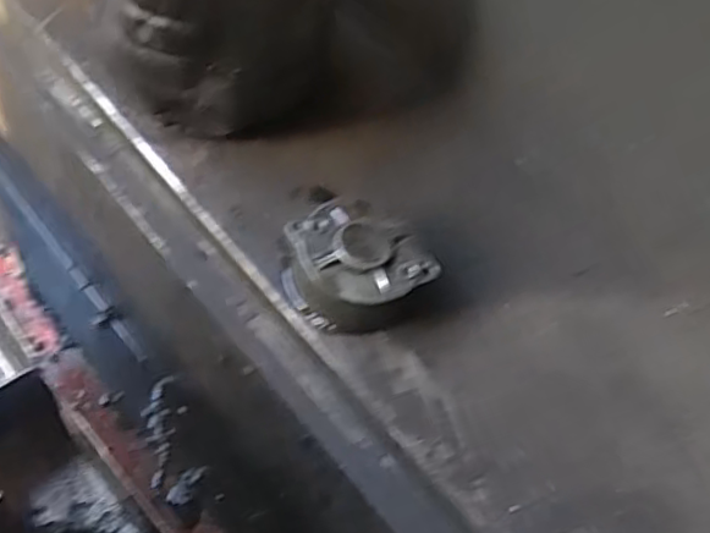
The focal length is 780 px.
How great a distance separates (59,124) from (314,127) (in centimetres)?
20.5

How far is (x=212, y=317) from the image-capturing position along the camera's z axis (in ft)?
1.766

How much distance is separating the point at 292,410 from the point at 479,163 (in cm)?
22.3

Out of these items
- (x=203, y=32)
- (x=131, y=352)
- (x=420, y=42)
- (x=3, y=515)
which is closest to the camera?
(x=3, y=515)

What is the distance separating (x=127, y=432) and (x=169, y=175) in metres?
0.240

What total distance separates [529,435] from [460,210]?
0.169 metres

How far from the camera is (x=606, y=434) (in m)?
0.522

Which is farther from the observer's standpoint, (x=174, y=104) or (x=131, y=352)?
(x=131, y=352)

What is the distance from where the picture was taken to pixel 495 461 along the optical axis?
0.493 meters

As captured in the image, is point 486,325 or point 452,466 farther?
point 486,325

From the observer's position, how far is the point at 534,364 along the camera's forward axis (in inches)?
21.09

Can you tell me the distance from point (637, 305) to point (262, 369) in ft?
0.834

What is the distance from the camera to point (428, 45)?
1.962ft

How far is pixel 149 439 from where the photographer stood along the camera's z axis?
25.53 inches

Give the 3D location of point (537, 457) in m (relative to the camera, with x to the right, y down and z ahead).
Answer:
(0.107, 0.117, 0.502)

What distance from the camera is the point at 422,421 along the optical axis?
498 millimetres

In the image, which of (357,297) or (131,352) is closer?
(357,297)

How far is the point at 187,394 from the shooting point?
670 millimetres

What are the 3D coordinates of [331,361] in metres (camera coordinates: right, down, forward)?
(-0.017, 0.062, 0.512)

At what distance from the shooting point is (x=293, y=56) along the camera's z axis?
0.528 metres

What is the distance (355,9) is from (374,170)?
121mm

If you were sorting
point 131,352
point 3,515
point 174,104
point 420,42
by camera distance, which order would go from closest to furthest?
1. point 3,515
2. point 174,104
3. point 420,42
4. point 131,352

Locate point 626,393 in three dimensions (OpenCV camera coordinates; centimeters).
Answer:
(16.7, 8.2, 53.8)
